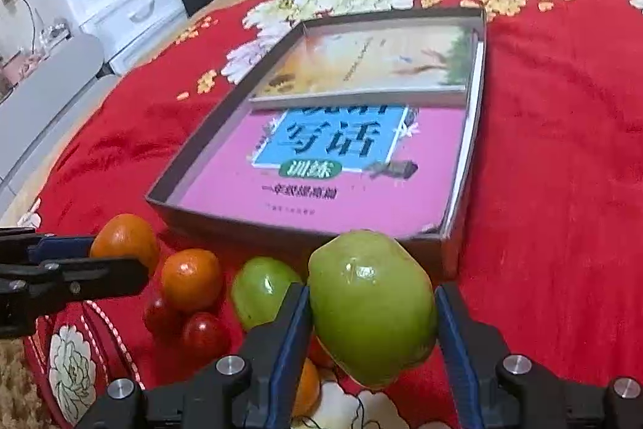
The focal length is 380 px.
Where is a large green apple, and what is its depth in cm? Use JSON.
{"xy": [374, 312], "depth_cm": 10.0}
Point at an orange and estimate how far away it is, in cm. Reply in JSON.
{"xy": [128, 235], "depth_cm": 15.8}
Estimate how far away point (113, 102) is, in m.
0.463
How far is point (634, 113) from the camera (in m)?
0.233
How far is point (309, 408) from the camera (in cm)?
16.2
